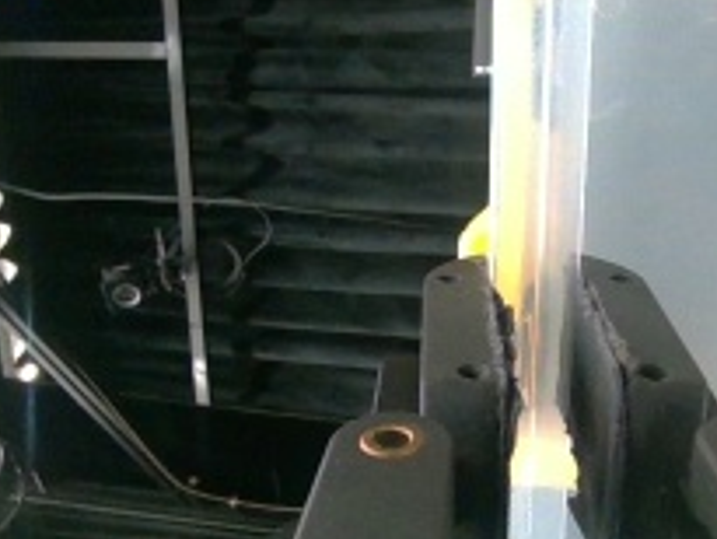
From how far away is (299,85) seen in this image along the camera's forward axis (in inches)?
82.75

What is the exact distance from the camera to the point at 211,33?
2121mm

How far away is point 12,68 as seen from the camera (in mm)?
2310

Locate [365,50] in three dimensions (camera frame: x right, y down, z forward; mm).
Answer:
(24, -581, 2036)

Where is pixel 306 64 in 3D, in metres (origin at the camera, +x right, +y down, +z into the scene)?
(-0.134, -0.551, 2.086)

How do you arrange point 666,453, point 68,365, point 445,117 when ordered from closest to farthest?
point 666,453, point 68,365, point 445,117

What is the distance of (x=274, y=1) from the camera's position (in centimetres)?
207.5

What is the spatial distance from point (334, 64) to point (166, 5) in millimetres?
474

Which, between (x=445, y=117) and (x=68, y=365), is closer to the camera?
(x=68, y=365)

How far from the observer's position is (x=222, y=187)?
221.1 cm

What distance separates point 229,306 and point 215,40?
74.7 cm

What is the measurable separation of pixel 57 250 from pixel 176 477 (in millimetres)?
1120

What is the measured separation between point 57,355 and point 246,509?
1.473 ft

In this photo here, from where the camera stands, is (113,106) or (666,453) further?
(113,106)

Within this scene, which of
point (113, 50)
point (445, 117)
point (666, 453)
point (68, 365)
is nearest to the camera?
point (666, 453)

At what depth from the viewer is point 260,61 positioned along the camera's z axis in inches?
83.41

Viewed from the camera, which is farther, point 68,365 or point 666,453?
point 68,365

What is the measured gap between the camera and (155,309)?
2.332 m

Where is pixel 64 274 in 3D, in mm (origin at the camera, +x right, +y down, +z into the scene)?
(-860, 16, 2389)

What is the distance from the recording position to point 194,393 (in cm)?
236.8

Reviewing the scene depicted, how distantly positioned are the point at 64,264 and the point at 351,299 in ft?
2.853

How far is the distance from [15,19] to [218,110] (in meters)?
0.636

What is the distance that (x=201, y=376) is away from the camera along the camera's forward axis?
232.3 cm
